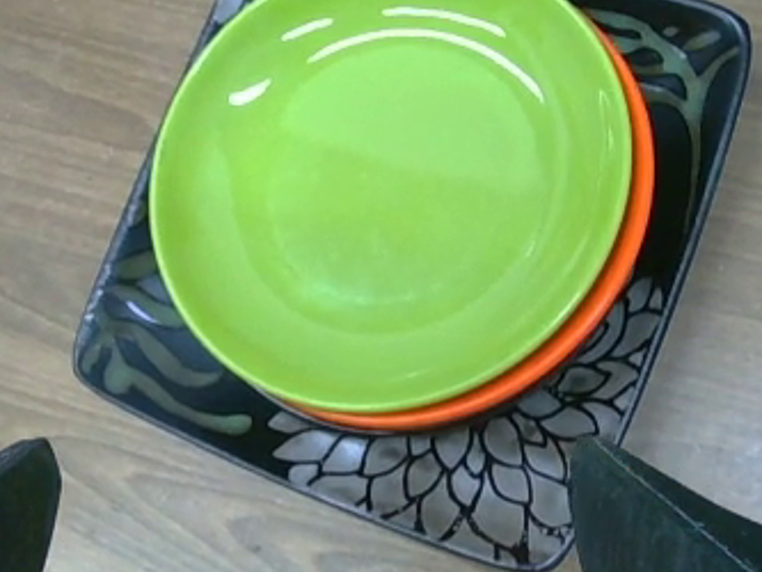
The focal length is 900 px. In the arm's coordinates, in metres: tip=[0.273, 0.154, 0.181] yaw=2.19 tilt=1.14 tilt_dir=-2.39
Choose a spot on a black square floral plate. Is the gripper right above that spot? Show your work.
Black square floral plate: at (472, 488)
Going straight down, the gripper lands at: (455, 512)
Gap right in the picture ≈ 0.004 m
Gap up in the picture ≈ 0.008 m
Picture right, in the arm's axes = (cos(yaw), sin(yaw)) = (cos(2.19), sin(2.19)) = (-0.580, 0.814)
Picture up, in the arm's axes = (-sin(yaw), cos(yaw)) = (-0.814, -0.580)
Move = gap right × picture right + gap up × picture up = 0.004 × (-0.580, 0.814) + 0.008 × (-0.814, -0.580) = (-0.009, -0.001) m
Target = tip + move = (0.273, 0.154) + (-0.009, -0.001) = (0.264, 0.153) m
Distance to move = √((-0.009)² + (-0.001)²) = 0.009 m
Lined up (within 0.02 m)? 0.009 < 0.02, so yes
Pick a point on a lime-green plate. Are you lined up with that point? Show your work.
Lime-green plate: at (397, 149)
Going straight down, the gripper lands at: (455, 512)
Gap right in the picture ≈ -0.010 m
Gap up in the picture ≈ 0.112 m
Picture right, in the arm's axes = (cos(yaw), sin(yaw)) = (cos(2.19), sin(2.19)) = (-0.580, 0.814)
Picture up, in the arm's axes = (-sin(yaw), cos(yaw)) = (-0.814, -0.580)
Move = gap right × picture right + gap up × picture up = -0.010 × (-0.580, 0.814) + 0.112 × (-0.814, -0.580) = (-0.085, -0.073) m
Target = tip + move = (0.273, 0.154) + (-0.085, -0.073) = (0.188, 0.081) m
Distance to move = √((-0.085)² + (-0.073)²) = 0.112 m
Lined up (within 0.02 m)? 0.112 ≥ 0.02, so no
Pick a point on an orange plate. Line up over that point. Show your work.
Orange plate: at (570, 337)
Going straight down, the gripper lands at: (455, 512)
Gap right in the picture ≈ 0.040 m
Gap up in the picture ≈ 0.044 m
Picture right, in the arm's axes = (cos(yaw), sin(yaw)) = (cos(2.19), sin(2.19)) = (-0.580, 0.814)
Picture up, in the arm's axes = (-sin(yaw), cos(yaw)) = (-0.814, -0.580)
Move = gap right × picture right + gap up × picture up = 0.040 × (-0.580, 0.814) + 0.044 × (-0.814, -0.580) = (-0.059, 0.007) m
Target = tip + move = (0.273, 0.154) + (-0.059, 0.007) = (0.214, 0.161) m
Distance to move = √((-0.059)² + 0.007²) = 0.059 m
Lined up to begin with (within 0.02 m)? 0.059 ≥ 0.02, so no
